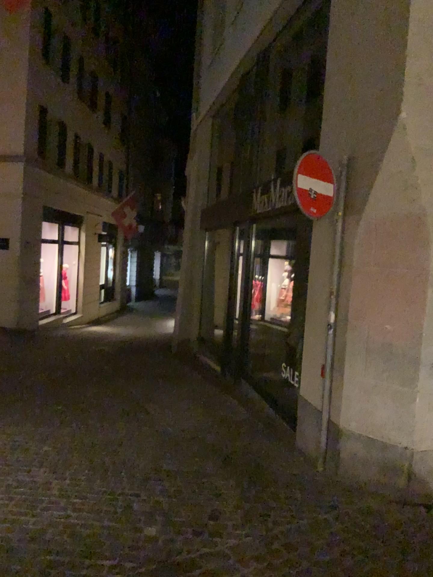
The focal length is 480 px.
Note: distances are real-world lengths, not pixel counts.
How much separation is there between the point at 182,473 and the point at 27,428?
1730 millimetres

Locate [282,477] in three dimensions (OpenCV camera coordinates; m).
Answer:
(0.53, 1.57, 3.87)

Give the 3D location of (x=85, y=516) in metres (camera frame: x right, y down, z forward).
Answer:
(-0.82, 1.48, 3.05)

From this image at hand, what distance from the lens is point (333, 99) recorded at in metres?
4.40

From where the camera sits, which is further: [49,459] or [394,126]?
[49,459]

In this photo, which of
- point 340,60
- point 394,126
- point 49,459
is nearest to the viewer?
point 394,126

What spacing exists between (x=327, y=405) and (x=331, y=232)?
5.07ft

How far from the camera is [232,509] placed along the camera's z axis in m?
3.27

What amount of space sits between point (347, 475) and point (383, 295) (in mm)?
1505

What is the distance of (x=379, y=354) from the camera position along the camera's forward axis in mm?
3771

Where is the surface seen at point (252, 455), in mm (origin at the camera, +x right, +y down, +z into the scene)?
(337, 1579, 4391)

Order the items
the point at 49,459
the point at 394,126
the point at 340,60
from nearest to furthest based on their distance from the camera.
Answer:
the point at 394,126
the point at 49,459
the point at 340,60

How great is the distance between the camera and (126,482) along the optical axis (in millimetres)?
3609

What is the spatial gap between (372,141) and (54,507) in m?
3.46

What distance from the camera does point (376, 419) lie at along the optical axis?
377 centimetres

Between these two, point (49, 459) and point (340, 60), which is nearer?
point (49, 459)

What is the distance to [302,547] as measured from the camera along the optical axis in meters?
2.88

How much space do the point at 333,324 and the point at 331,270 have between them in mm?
486

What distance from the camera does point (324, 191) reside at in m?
3.89

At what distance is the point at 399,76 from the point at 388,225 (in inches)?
41.8

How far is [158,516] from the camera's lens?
10.2 ft

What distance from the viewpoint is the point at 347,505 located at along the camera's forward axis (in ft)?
11.4
